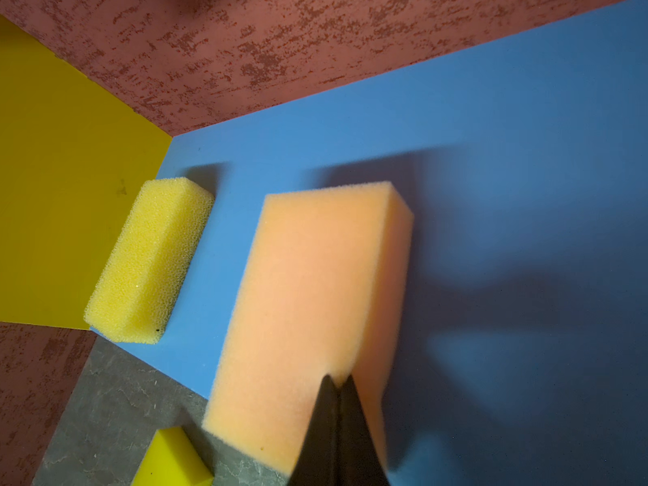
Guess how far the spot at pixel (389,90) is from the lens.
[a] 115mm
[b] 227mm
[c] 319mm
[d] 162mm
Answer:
[d] 162mm
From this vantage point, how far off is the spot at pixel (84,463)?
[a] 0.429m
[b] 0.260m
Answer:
[a] 0.429m
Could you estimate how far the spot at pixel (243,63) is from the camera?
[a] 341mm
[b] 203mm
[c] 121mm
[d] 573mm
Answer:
[a] 341mm
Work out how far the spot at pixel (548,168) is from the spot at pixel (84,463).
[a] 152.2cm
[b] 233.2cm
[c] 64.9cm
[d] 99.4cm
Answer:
[c] 64.9cm
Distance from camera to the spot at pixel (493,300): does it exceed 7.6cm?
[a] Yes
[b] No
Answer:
[a] Yes
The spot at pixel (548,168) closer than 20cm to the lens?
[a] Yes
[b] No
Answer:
[a] Yes
